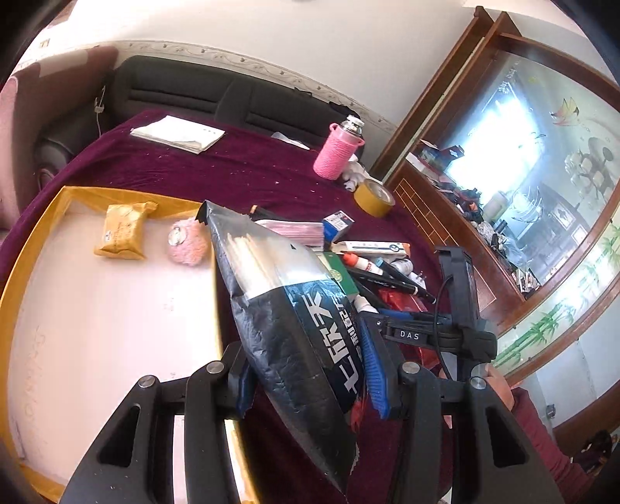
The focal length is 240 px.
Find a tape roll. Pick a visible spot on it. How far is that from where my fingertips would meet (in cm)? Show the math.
Where the fingertips would meet: at (310, 324), depth ≈ 13.1 cm
Tape roll: at (374, 198), depth ≈ 57.1 cm
Forward = object depth - fingertip depth = 57.1 - 13.1 = 44.0 cm
Right of the fingertips ≈ 16.0 cm
Down from the fingertips ≈ -19.7 cm
Distance = √(forward² + right² + down²) = √(44.0² + 16.0² + (-19.7)²) = 50.8 cm
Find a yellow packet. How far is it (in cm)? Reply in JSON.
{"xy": [122, 231], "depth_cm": 18.9}
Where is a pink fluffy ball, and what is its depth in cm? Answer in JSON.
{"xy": [188, 242], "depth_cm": 23.5}
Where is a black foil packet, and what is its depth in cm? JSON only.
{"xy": [295, 310], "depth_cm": 8.1}
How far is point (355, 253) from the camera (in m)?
0.39
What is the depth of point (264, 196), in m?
0.41
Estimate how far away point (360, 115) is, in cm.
158.0
